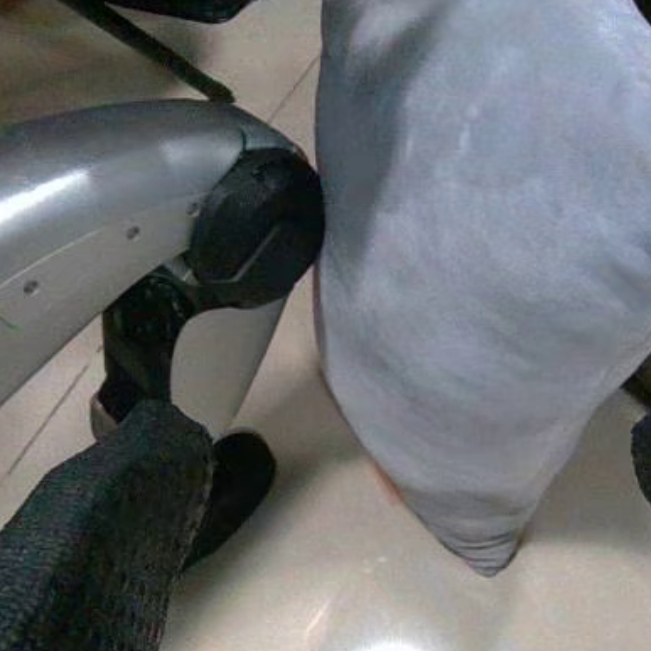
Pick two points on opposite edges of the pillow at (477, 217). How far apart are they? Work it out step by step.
True size ≈ 18.7 cm
Opposite edges: (321, 82), (641, 359)
Size in pixels = √((641 - 321)² + (359 - 82)²) = 423 px
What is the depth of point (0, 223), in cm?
24.6
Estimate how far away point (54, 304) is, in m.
0.274
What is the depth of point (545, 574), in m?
0.543
